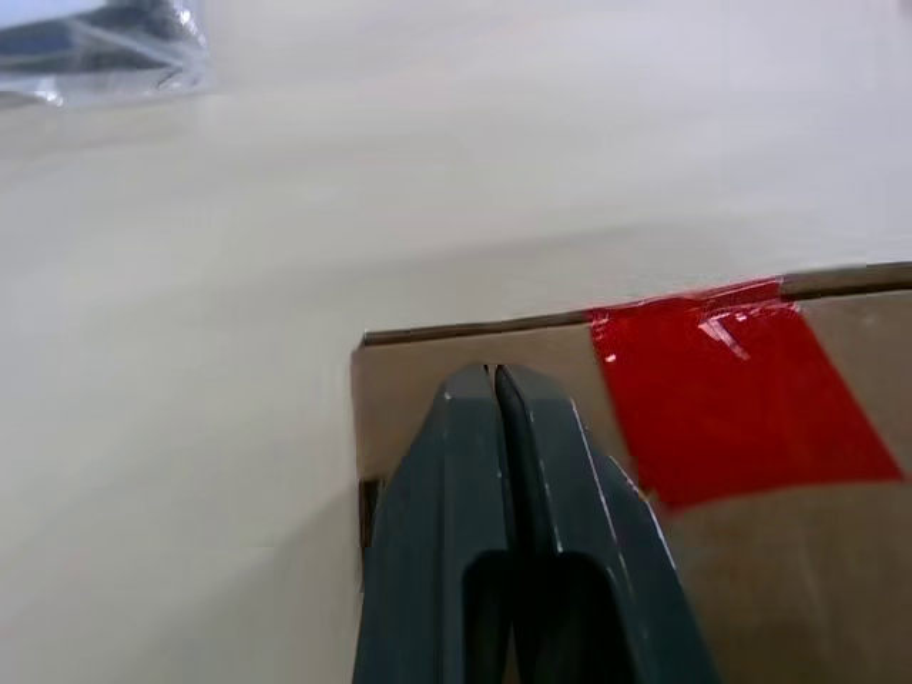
the tape @ (736, 384) z-depth = 4.0 inches
true width of the tape @ (736, 384) = 1.7 inches
